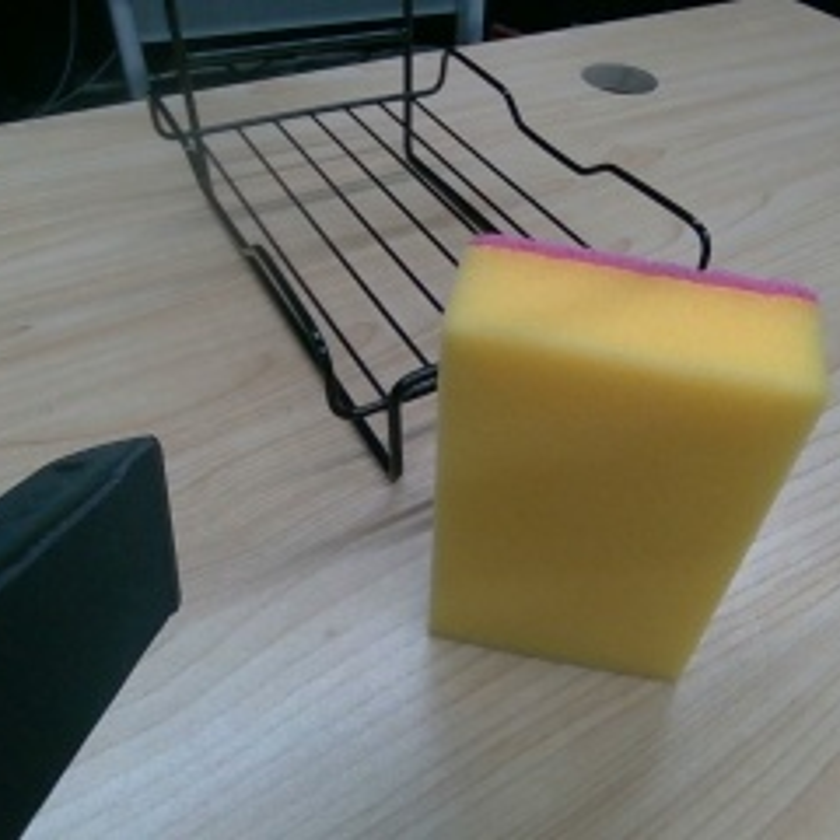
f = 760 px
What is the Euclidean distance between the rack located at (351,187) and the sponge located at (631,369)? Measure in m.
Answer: 0.275
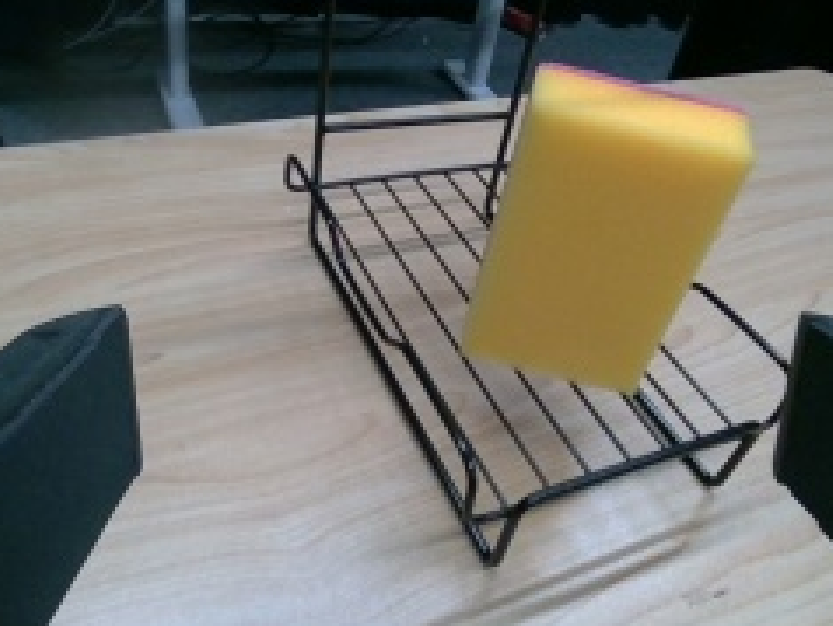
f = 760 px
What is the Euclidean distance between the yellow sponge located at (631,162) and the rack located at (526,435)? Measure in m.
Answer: 0.133
